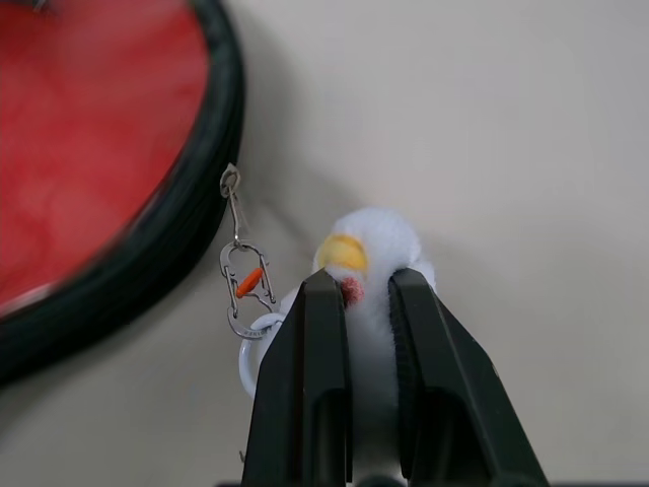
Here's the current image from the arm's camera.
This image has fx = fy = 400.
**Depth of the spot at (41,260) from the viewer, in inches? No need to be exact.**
Close to 5 in.

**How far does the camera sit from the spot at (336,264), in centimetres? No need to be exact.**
The depth is 8 cm.

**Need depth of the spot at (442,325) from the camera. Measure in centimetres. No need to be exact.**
Roughly 7 cm.

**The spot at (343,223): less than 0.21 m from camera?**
Yes.

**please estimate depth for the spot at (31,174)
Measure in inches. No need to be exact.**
Approximately 5 in.

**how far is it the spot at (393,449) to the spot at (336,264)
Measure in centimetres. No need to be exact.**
They're about 4 cm apart.

